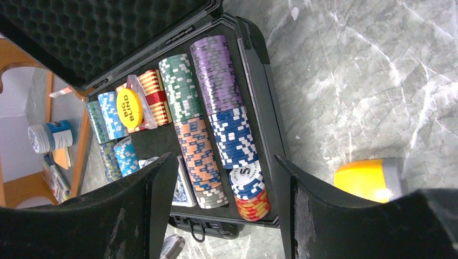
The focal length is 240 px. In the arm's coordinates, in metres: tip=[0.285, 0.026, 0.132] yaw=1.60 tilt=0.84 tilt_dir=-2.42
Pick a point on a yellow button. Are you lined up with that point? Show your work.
Yellow button: pixel (129, 109)
Going straight down, the gripper lands at: (296, 121)
Offset right in the picture ≈ -0.182 m
Offset up in the picture ≈ 0.005 m
Picture right, in the arm's axes = (cos(yaw), sin(yaw)) = (cos(1.60), sin(1.60)) = (-0.029, 1.000)
Picture up, in the arm's axes = (-sin(yaw), cos(yaw)) = (-1.000, -0.029)
Move = offset right × picture right + offset up × picture up = -0.182 × (-0.029, 1.000) + 0.005 × (-1.000, -0.029) = (0.000, -0.182) m
New position = tip + move = (0.285, 0.026) + (0.000, -0.182) = (0.285, -0.156) m
Length of the move = √(0.000² + (-0.182)²) = 0.182 m
Lined up (within 0.02 m)? 0.182 ≥ 0.02, so no
